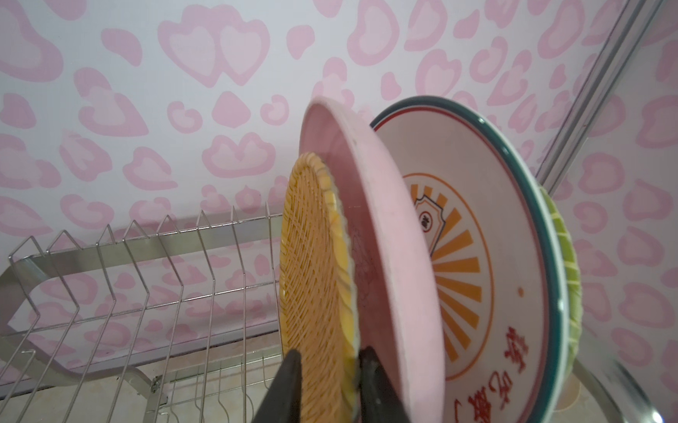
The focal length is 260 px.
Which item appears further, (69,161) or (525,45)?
(525,45)

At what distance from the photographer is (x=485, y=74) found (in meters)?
0.414

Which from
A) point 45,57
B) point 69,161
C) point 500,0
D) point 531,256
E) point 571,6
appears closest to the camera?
point 531,256

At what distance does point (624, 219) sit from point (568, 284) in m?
0.566

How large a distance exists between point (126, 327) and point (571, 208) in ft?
3.003

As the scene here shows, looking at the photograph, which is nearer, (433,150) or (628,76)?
(433,150)

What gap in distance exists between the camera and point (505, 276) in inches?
4.20

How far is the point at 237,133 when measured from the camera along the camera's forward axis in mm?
358

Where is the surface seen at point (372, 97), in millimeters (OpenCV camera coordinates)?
(49, -157, 386)

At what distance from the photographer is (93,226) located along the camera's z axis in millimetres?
364

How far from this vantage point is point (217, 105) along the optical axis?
1.092 ft

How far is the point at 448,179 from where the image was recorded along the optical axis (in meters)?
0.135

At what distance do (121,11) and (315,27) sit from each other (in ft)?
0.677

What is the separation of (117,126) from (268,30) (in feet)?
0.716

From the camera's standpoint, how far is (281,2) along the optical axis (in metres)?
0.298

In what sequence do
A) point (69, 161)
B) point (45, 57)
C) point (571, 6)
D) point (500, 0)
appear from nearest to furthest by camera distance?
point (45, 57) → point (69, 161) → point (500, 0) → point (571, 6)

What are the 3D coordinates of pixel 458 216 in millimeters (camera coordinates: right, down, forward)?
(60, 3, 133)

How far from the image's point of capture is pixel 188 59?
11.77 inches

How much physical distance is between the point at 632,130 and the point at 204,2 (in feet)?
2.154

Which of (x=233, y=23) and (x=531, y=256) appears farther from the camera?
(x=233, y=23)

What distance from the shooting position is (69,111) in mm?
289

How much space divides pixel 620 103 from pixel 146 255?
0.727m

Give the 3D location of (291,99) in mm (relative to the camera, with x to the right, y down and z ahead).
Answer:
(-66, -144, 355)
